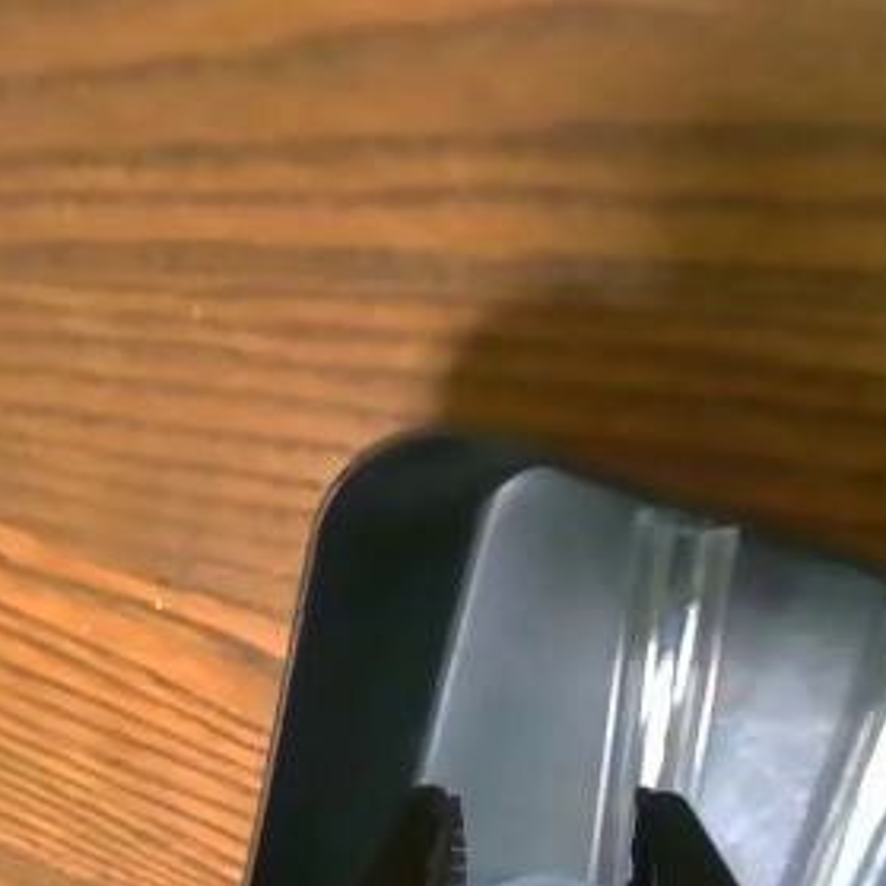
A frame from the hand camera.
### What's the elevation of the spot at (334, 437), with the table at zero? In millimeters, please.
around 0mm

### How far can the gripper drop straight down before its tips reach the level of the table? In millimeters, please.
around 89mm

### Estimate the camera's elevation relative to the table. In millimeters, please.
around 178mm

